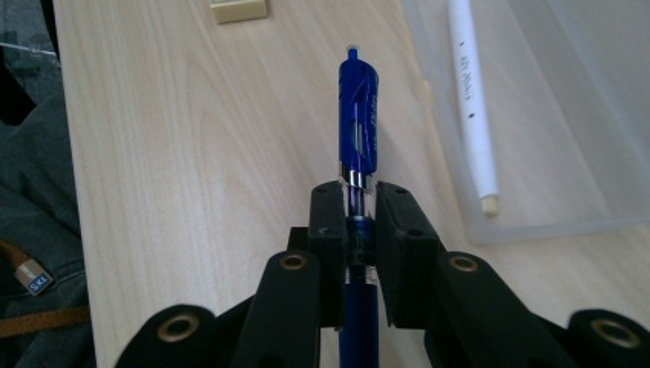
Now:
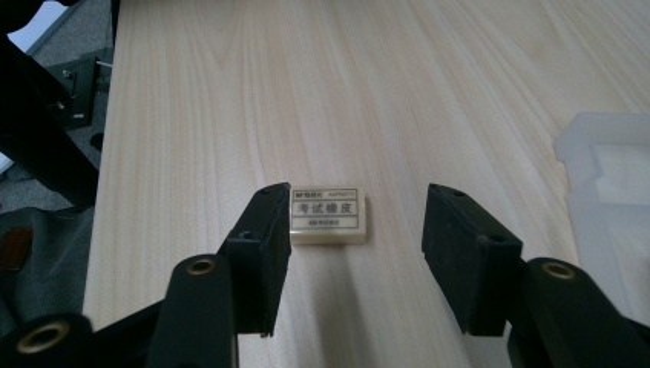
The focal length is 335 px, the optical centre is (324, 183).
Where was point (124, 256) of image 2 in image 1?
[89, 48]
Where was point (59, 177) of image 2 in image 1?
out of view
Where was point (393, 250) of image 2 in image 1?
[286, 19]
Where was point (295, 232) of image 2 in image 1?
[216, 5]
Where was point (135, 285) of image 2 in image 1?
[102, 62]
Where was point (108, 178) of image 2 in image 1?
[61, 8]
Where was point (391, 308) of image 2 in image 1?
[288, 46]
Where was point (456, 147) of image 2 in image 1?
out of view
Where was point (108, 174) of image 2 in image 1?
[61, 5]
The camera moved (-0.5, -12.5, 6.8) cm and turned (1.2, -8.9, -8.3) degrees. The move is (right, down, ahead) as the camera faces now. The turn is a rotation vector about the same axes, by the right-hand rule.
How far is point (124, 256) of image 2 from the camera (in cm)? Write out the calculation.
Match in image 1: (89, 48)
Lens distortion: small
Corrected for the turn = (89, 48) rotated by (-1.2, 8.9, 8.3) degrees = (180, 41)
Shift in y = 41 - 256 = -215 px
Pixels from centre = 41 - 183 = -142 px
Depth = (focal length * move down - pixels from centre * move ahead) / shift = (335 * (-12.5) - (-142) * 6.8) / (-215) = (-4187.5 - (-965.6)) / (-215) = -3221.9 / (-215) = 15.0 cm
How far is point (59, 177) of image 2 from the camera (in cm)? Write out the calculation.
Match in image 1: out of view, so can't triangulate
Depth ~ 36.1 cm
